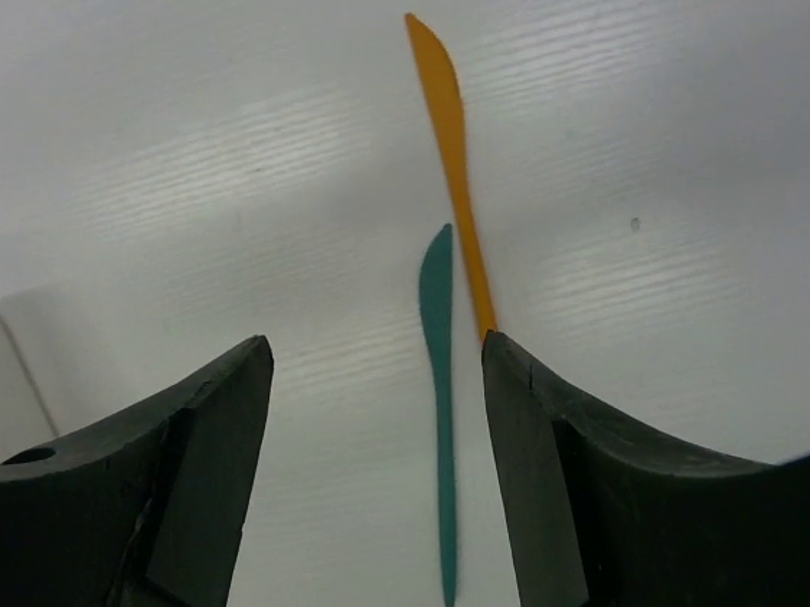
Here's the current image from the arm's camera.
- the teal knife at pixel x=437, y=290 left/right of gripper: Right.
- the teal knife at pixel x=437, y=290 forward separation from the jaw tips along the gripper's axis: 7.1 centimeters.
